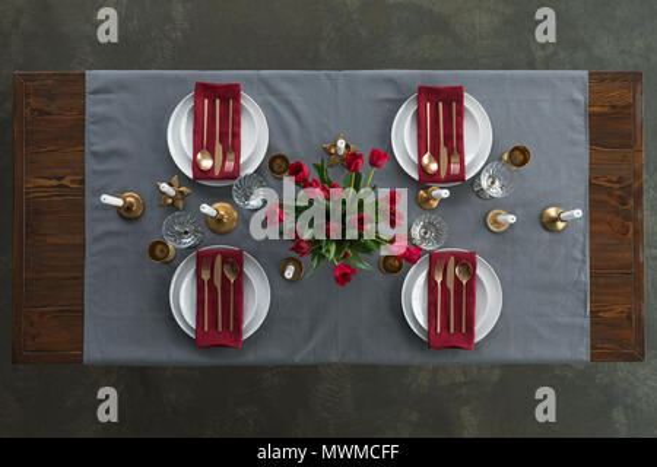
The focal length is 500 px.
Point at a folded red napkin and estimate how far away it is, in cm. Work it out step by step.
Location: (435, 132)
Edges: (438, 88), (443, 181)
Size in the image = √((443 - 438)² + (181 - 88)²) = 93 px
True size ≈ 25.9 cm
Distance from the camera = focal length × true size / size in the image = 500 × 25.9 / 93 = 139.2 cm
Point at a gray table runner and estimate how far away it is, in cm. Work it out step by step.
Location: (370, 294)
Edges: (89, 224), (584, 215)
Size in the image = √((584 - 89)² + (224 - 215)²) = 495 px
True size ≈ 140.1 cm
Distance from the camera = focal length × true size / size in the image = 500 × 140.1 / 495 = 141.5 cm
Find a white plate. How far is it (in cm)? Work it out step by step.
Location: (247, 137)
Edges: (167, 136), (267, 139)
Size in the image = √((267 - 167)² + (139 - 136)²) = 100 px
True size ≈ 27.9 cm
Distance from the camera = focal length × true size / size in the image = 500 × 27.9 / 100 = 139.5 cm
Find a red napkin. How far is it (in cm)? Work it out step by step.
Location: (224, 126)
Edges: (215, 178), (218, 85)
Size in the image = √((218 - 215)² + (178 - 85)²) = 93 px
True size ≈ 25.8 cm
Distance from the camera = focal length × true size / size in the image = 500 × 25.8 / 93 = 138.7 cm
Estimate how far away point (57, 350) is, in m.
1.413
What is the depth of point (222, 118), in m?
1.382
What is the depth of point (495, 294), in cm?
137.2
